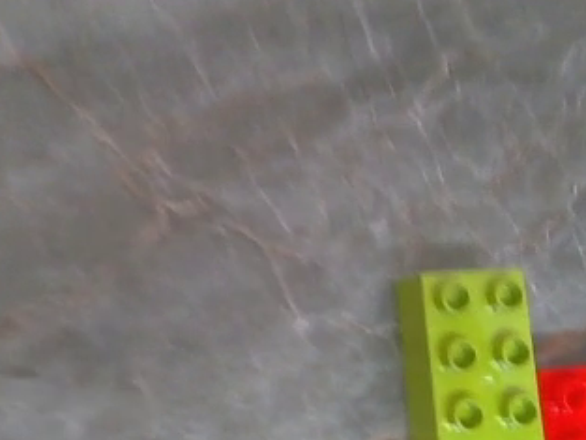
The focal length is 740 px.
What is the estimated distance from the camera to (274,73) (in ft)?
0.77

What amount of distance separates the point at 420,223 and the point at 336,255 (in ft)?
0.10

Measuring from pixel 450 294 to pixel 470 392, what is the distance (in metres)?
0.03

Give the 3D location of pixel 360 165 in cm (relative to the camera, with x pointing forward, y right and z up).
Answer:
(23.7, 2.0, 1.7)

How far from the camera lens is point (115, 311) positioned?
0.679ft

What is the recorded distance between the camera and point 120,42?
0.22m

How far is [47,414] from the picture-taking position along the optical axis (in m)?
0.20

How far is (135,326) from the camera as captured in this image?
0.682 ft

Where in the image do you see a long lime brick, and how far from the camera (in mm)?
(470, 382), 213 mm

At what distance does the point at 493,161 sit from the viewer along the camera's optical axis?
251 mm

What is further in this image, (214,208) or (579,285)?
(579,285)

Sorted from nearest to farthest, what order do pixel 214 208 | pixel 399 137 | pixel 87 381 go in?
1. pixel 87 381
2. pixel 214 208
3. pixel 399 137

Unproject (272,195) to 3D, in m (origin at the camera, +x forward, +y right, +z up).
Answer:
(0.227, -0.007, 0.007)

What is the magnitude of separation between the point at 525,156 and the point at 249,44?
0.318ft

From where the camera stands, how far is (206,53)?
0.23m

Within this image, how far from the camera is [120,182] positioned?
0.21m

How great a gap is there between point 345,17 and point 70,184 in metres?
0.10

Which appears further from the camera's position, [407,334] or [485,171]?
[485,171]
